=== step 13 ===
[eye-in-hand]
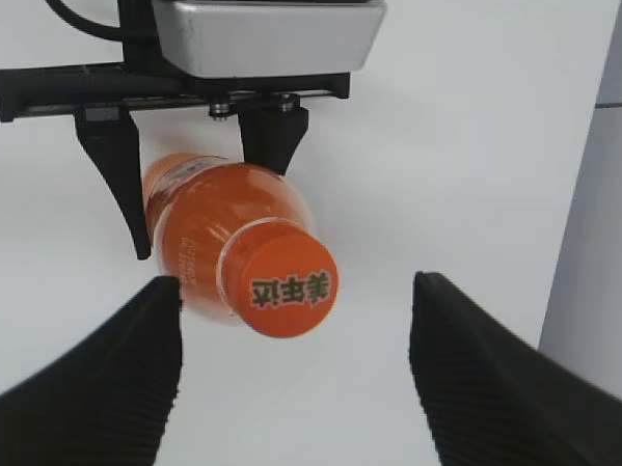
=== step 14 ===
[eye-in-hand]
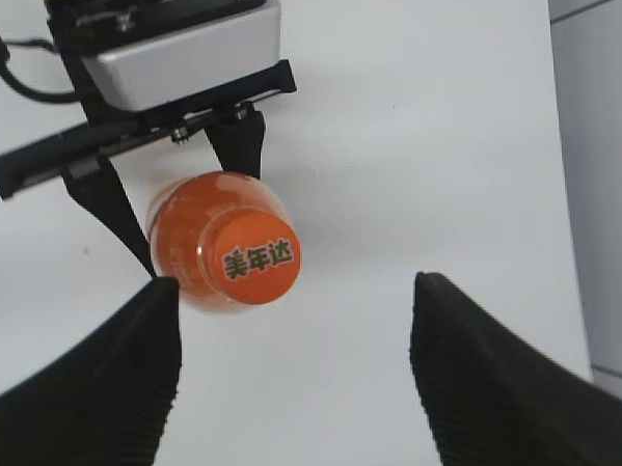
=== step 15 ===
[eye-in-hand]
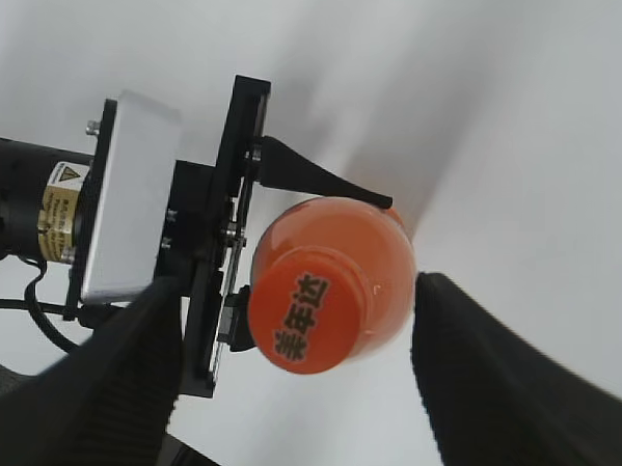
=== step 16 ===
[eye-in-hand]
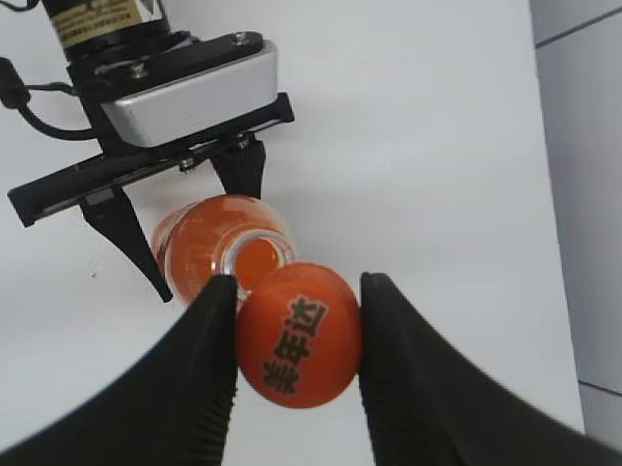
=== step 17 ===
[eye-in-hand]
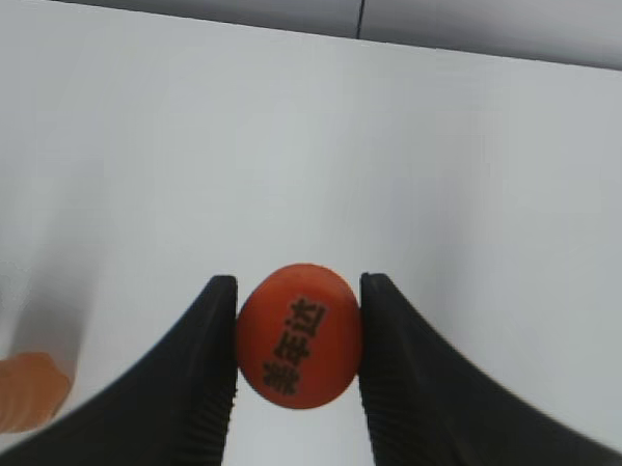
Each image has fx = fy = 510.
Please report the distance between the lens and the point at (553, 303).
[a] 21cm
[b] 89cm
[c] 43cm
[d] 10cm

[c] 43cm

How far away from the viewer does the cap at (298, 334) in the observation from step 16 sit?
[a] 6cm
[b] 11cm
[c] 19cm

[b] 11cm

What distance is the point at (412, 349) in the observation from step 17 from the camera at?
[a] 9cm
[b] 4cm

[a] 9cm

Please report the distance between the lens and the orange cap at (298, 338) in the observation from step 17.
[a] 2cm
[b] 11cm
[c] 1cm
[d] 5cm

[b] 11cm

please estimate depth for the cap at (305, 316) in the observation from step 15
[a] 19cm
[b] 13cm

[b] 13cm

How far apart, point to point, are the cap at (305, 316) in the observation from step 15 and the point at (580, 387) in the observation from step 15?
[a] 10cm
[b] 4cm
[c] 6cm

[c] 6cm

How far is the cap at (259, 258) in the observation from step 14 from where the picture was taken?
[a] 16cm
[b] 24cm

[a] 16cm

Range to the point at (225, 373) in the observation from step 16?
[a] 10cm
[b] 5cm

[a] 10cm

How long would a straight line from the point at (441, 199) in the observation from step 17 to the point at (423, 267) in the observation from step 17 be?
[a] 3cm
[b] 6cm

[b] 6cm

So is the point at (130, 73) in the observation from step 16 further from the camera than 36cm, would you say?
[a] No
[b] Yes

[a] No

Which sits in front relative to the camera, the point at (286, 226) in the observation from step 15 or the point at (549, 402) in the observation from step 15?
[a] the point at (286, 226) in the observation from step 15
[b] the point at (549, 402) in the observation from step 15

[b] the point at (549, 402) in the observation from step 15

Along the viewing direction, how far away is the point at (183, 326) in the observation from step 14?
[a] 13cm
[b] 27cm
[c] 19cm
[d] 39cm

[d] 39cm

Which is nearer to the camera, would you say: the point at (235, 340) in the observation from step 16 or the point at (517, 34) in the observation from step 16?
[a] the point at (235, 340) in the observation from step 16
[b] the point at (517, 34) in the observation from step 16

[a] the point at (235, 340) in the observation from step 16

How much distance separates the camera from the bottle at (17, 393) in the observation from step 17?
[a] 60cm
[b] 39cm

[b] 39cm

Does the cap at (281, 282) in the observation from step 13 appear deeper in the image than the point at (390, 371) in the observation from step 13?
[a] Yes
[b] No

[b] No

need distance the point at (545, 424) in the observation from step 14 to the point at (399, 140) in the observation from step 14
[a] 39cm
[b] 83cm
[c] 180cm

[a] 39cm

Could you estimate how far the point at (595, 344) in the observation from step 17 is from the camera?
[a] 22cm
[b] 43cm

[b] 43cm

